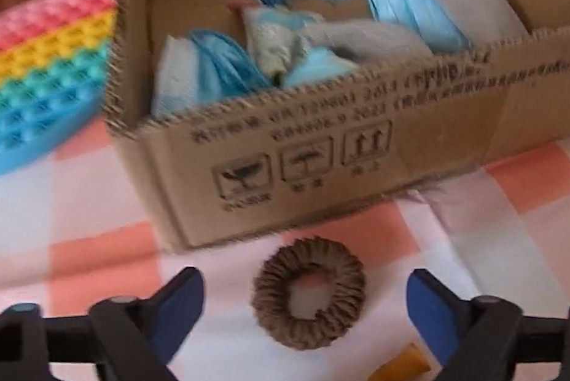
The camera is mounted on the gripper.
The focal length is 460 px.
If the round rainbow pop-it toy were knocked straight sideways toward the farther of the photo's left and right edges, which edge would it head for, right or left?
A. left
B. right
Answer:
B
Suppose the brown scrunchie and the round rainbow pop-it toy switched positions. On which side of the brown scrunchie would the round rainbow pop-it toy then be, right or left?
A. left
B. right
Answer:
B
